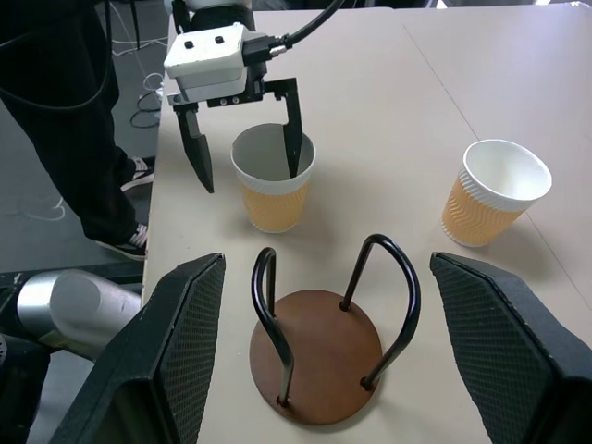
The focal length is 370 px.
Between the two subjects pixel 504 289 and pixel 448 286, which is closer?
pixel 504 289

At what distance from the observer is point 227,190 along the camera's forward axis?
39.4 centimetres

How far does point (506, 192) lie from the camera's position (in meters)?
0.347

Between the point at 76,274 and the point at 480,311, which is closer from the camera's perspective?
the point at 480,311

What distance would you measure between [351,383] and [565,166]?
382 millimetres

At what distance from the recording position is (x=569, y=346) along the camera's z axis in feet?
0.202

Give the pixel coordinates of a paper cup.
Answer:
(274,181)

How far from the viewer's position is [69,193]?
1.005 meters

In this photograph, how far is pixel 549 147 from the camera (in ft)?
1.502

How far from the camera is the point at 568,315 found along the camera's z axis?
1.067 feet

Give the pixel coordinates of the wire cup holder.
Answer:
[326,338]

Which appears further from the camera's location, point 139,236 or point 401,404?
point 139,236

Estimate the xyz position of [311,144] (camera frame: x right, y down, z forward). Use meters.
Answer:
(0.018, -0.067, 0.313)

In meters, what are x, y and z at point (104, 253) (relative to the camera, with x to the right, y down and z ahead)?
(-0.611, 0.104, 1.194)

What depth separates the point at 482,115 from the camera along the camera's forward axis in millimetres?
492

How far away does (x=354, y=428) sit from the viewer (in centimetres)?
26.2

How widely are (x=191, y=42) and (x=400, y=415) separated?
29.3cm

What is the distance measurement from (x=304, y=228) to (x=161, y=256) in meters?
0.141

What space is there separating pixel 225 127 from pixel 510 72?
45.0 centimetres
